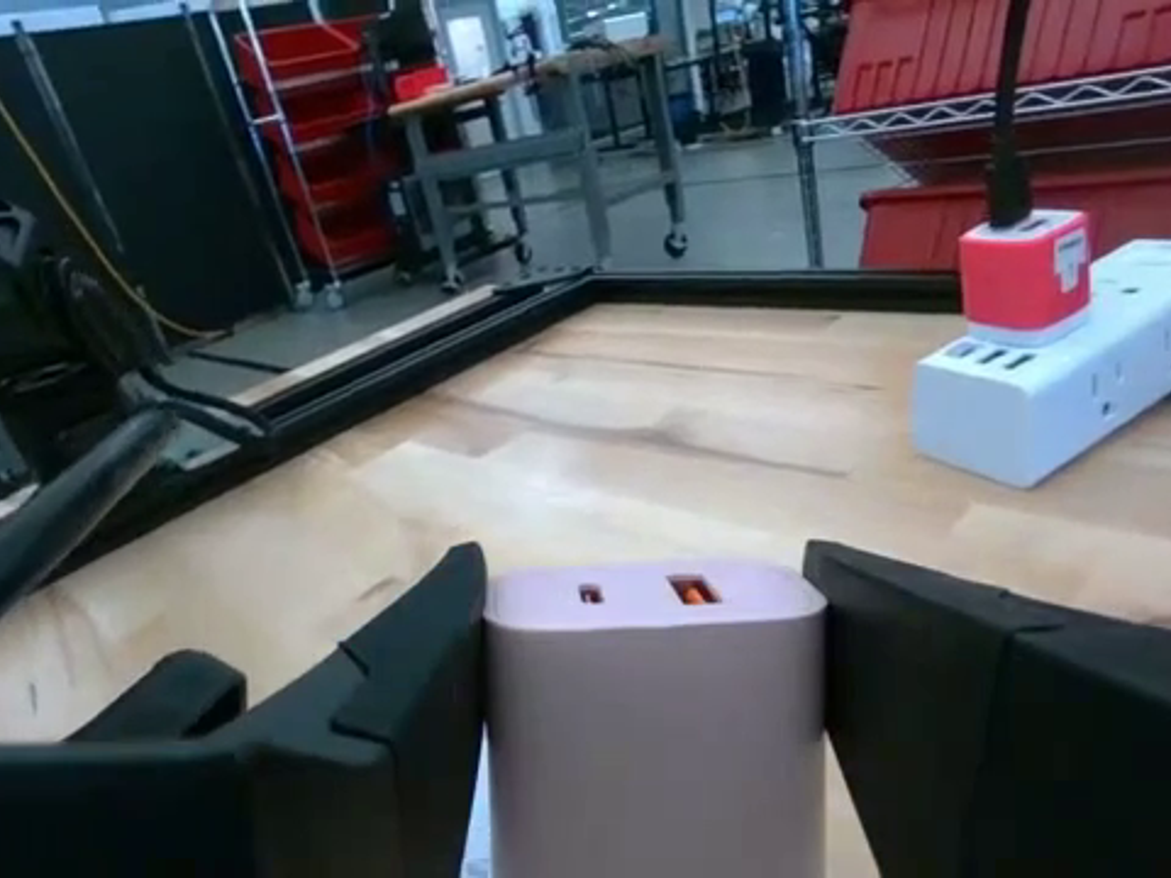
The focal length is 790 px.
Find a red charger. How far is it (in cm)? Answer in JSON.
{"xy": [1025, 259], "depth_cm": 26.2}
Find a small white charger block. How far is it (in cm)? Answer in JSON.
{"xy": [1020, 406], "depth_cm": 25.8}
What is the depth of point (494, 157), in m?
3.64
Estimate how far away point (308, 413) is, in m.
0.47
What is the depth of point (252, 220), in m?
4.52
